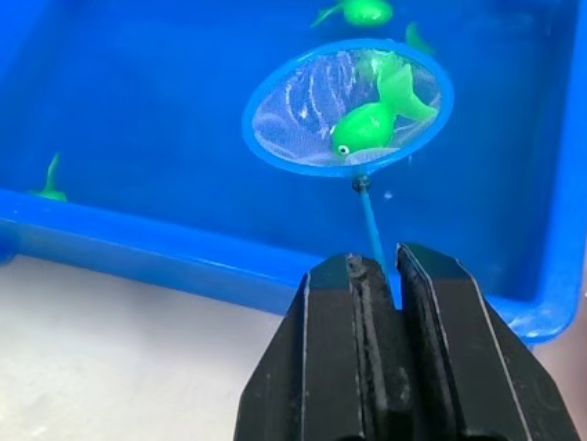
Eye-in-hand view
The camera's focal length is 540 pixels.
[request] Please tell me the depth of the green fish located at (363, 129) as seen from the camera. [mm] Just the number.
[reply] 192
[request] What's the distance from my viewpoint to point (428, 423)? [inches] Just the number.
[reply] 2.4
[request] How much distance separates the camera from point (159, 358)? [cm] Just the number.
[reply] 22.7
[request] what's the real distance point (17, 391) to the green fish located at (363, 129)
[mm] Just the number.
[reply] 180
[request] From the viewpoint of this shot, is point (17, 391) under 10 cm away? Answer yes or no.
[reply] no
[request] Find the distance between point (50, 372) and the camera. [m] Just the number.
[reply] 0.236
